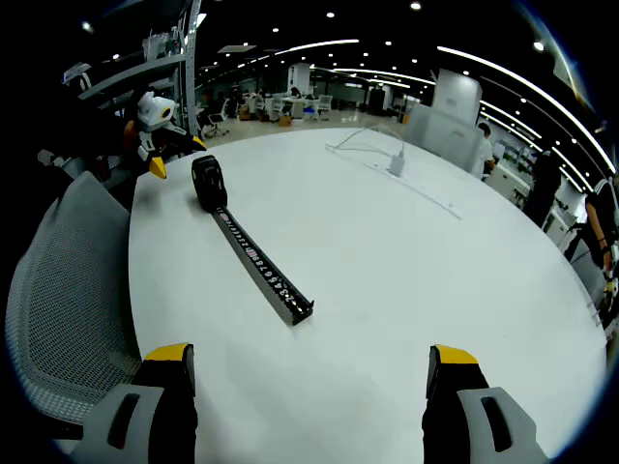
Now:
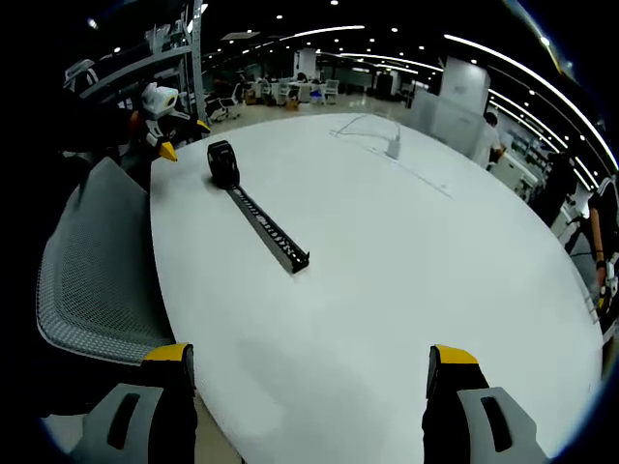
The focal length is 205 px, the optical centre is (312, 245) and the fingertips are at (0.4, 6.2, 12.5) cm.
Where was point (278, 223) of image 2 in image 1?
[270, 260]
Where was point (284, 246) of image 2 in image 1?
[281, 289]
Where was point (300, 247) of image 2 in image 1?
[301, 293]
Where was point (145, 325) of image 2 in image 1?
[118, 379]
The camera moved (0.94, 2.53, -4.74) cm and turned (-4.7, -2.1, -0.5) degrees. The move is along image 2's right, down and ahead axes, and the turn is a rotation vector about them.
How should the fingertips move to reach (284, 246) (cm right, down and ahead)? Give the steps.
In image 1: (281, 289)
Lens distortion: small
Without the rotation = (281, 289) rotated by (4.7, 2.1, 0.5) degrees = (289, 271)
Parallax in y = 271 - 246 = 25 px
Pixels from centre = 271 - 245 = 26 px
Depth = (focal length * move down - pixels from centre * move ahead) / parallax = (205 * 2.53 - 26 * (-4.74)) / 25 = (518.65 - (-123.24)) / 25 = 641.89 / 25 = 25.7 cm
Right of the camera = (x - centre x) * depth / focal length = (284 - 312) * 25.7 / 205 = -3.5 cm
Down from the camera = (y - centre y) * depth / focal length = (246 - 245) * 25.7 / 205 = 0.1 cm
From the fingertips = (right, down, depth) - fingertips = (-3.5, 0.1, 25.7) - (0.4, 6.2, 12.5) = (-3.9, -6.1, 13.2) cm
Would closing now pinch that exact spot? no
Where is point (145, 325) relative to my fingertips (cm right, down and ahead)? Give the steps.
In image 1: (118, 379)
Lens distortion: too large to triangulate
Depth ≈ 16.5 cm
Right of the camera ≈ -19.3 cm
Down from the camera ≈ 9.3 cm
From the fingertips = (right, down, depth) - fingertips = (-19.3, 9.3, 16.5) - (0.4, 6.2, 12.5) = (-19.7, 3.1, 4.0) cm
Would closing now pinch that exact spot? no
